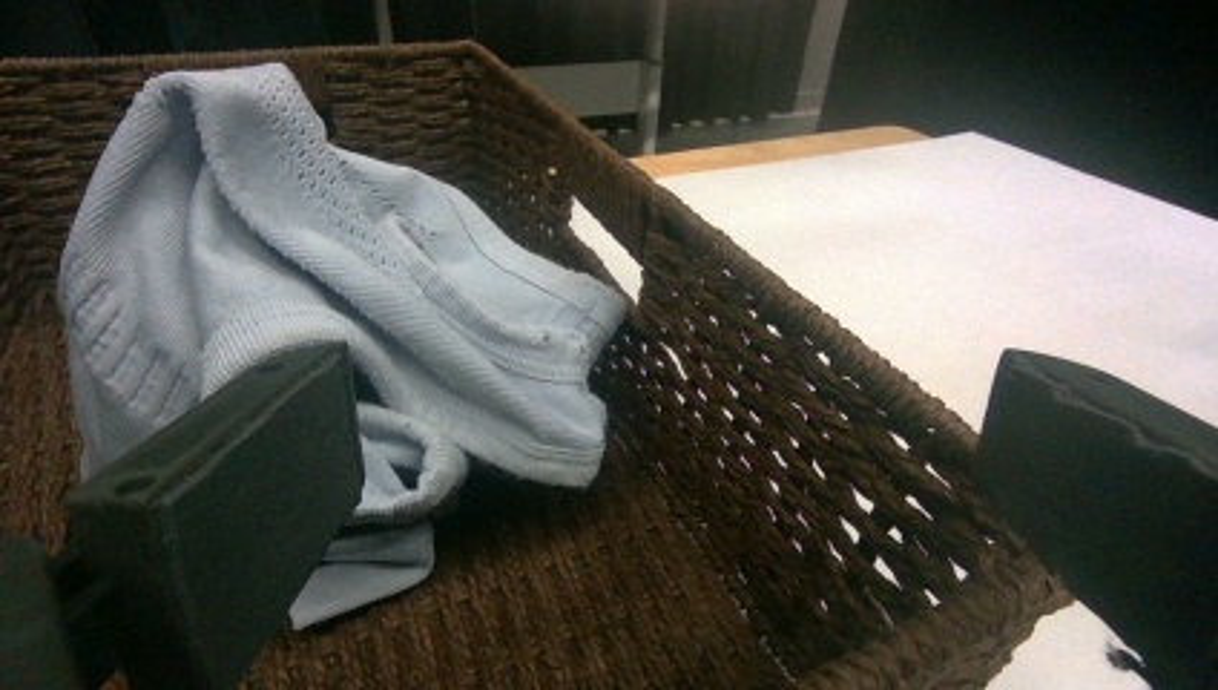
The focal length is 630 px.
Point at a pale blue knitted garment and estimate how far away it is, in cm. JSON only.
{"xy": [331, 303], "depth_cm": 15.5}
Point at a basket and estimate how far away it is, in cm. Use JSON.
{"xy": [802, 432], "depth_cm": 16.2}
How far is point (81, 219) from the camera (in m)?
0.134
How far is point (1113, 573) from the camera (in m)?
0.068
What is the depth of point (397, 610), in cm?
20.3
